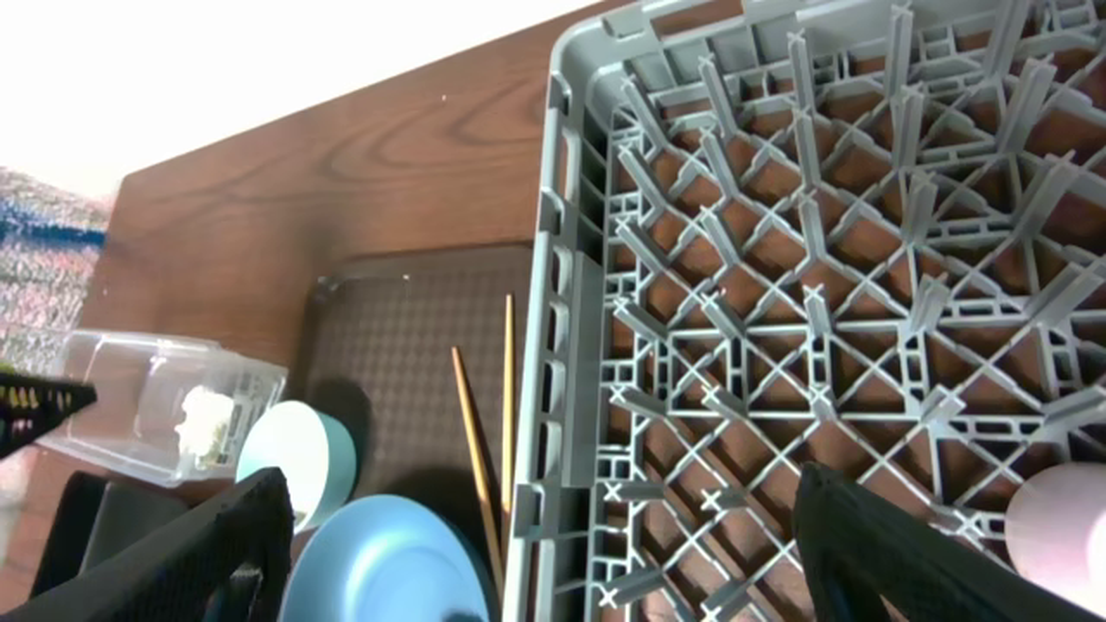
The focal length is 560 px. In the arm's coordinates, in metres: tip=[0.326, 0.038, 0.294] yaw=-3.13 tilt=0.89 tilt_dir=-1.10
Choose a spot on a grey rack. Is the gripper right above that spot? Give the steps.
Grey rack: pixel (731, 327)
Where the gripper would land: (779, 510)
Error right in the picture ≈ -0.011 m
Error up in the picture ≈ 0.108 m
Picture right, in the arm's axes = (cos(yaw), sin(yaw)) = (cos(-3.13), sin(-3.13)) = (-1.000, -0.012)
Picture up, in the arm's axes = (-sin(yaw), cos(yaw)) = (0.012, -1.000)
Move = error right * picture right + error up * picture up = -0.011 * (-1.000, -0.012) + 0.108 * (0.012, -1.000) = (0.012, -0.108) m
New position = tip + move = (0.326, 0.038) + (0.012, -0.108) = (0.338, -0.070) m
Length of the move = sqrt(0.012^2 + (-0.108)^2) = 0.109 m
Lined up (within 0.02 m)? 0.109 >= 0.02, so no
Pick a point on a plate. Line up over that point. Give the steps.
Plate: pixel (386, 569)
Where the gripper would land: (779, 510)
Error right in the picture ≈ -0.308 m
Error up in the picture ≈ -0.048 m
Picture right, in the arm's axes = (cos(yaw), sin(yaw)) = (cos(-3.13), sin(-3.13)) = (-1.000, -0.012)
Picture up, in the arm's axes = (-sin(yaw), cos(yaw)) = (0.012, -1.000)
Move = error right * picture right + error up * picture up = -0.308 * (-1.000, -0.012) + (-0.048) * (0.012, -1.000) = (0.307, 0.052) m
New position = tip + move = (0.326, 0.038) + (0.307, 0.052) = (0.633, 0.090) m
Length of the move = sqrt(0.307^2 + 0.052^2) = 0.311 m
Lined up before moving (within 0.02 m)? 0.311 >= 0.02, so no
